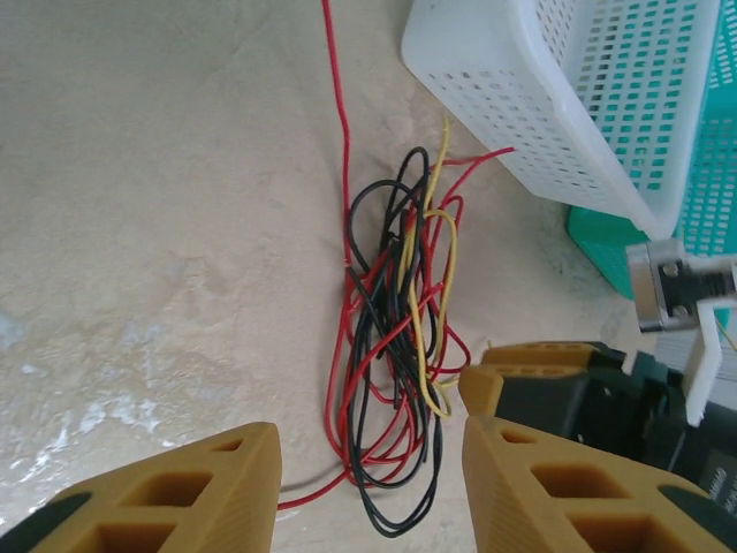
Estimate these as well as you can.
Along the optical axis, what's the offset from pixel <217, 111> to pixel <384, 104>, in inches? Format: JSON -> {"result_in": 2.7}
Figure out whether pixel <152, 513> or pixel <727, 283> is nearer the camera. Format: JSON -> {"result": "pixel <152, 513>"}
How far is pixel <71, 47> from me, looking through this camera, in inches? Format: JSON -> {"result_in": 6.5}
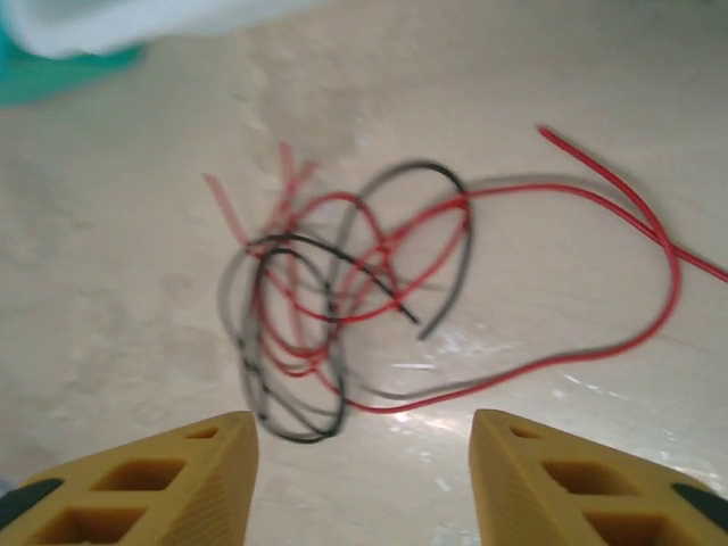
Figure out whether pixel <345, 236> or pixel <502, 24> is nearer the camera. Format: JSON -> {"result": "pixel <502, 24>"}
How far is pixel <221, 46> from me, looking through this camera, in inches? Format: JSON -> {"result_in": 11.4}
